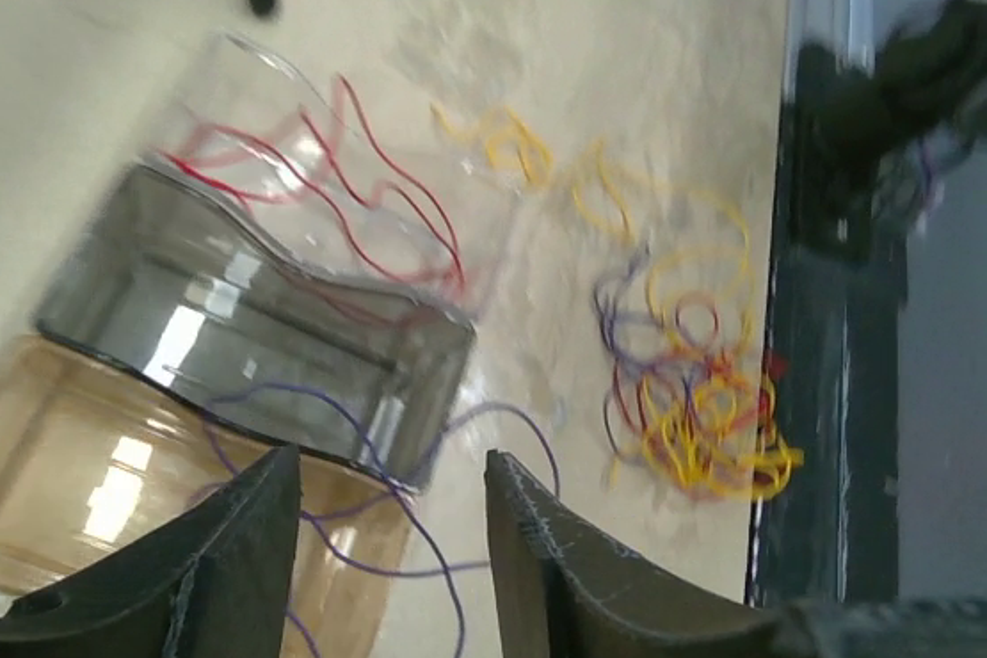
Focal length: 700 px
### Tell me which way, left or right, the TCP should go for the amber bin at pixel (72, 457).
left

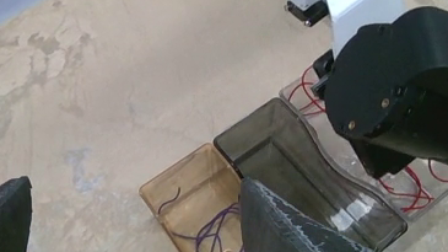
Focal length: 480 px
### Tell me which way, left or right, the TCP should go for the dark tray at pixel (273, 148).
right

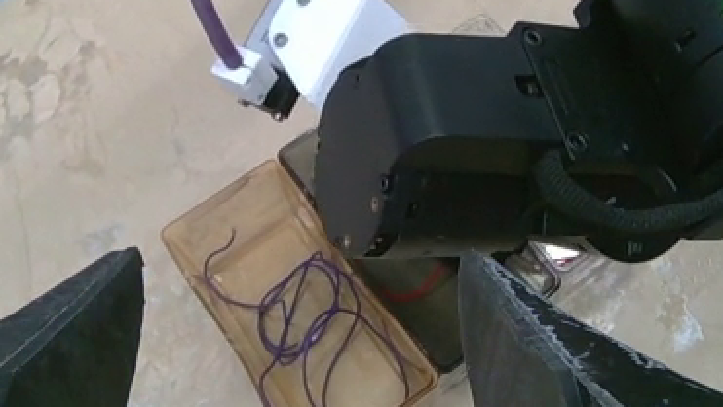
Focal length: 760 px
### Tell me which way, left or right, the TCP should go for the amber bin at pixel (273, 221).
left

